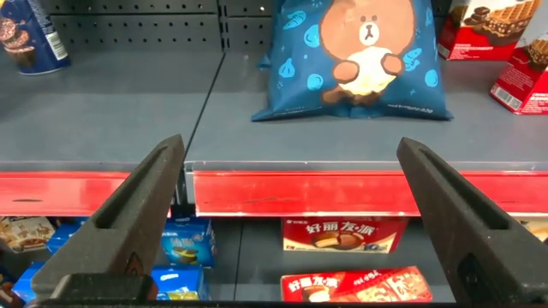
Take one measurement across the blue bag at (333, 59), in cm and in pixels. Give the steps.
True size ~ 16.2 cm
Edges: (271, 60), (437, 59)
Size in pixels = sqrt((437 - 271)**2 + (60 - 59)**2) = 166 px
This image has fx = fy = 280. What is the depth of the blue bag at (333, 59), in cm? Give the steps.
Distance = focal length * true size / size in pixels = 280 * 16.2 / 166 = 27.3 cm
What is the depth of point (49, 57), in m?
0.389
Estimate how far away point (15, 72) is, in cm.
39.4
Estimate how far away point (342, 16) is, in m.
0.258
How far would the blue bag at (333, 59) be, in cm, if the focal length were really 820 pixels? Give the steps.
Distance = focal length * true size / size in pixels = 820 * 16.2 / 166 = 80.0 cm
